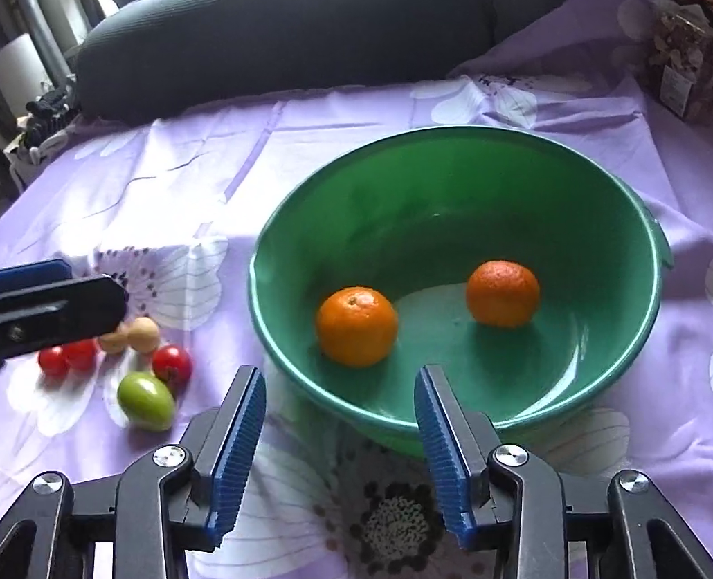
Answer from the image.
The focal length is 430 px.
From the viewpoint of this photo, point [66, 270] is 19.1 centimetres away.
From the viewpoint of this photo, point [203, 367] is 24.8 centimetres away.
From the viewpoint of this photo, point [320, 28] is 51.0 centimetres away.
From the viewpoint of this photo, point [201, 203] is 36.5 centimetres away.
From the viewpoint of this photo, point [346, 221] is 28.1 centimetres away.
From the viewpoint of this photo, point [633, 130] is 32.0 centimetres away.
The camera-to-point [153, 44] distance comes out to 56.3 centimetres.
